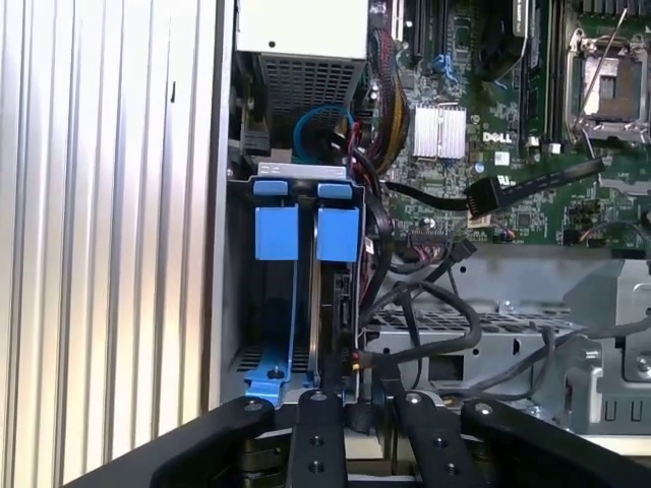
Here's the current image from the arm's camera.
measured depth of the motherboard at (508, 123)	34.7 centimetres
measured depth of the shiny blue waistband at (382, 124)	shiny blue waistband not visible
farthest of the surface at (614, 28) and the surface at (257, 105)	the surface at (614, 28)
